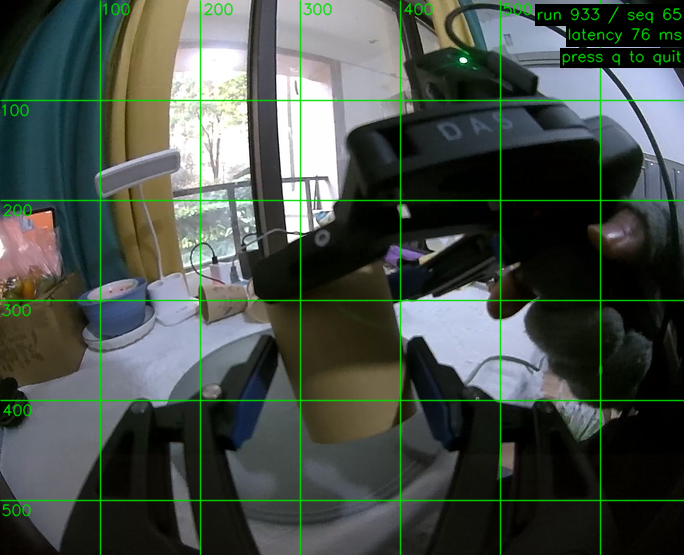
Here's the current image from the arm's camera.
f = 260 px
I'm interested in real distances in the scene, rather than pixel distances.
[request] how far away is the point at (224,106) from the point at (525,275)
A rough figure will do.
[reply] 1022 mm
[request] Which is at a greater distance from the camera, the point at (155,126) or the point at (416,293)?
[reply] the point at (155,126)
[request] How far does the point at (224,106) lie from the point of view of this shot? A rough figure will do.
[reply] 735 mm
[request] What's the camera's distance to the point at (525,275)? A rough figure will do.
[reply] 87 mm
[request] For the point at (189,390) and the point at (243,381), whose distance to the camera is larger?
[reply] the point at (189,390)
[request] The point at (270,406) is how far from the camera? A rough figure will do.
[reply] 237 mm
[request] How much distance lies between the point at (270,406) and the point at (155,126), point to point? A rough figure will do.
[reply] 542 mm
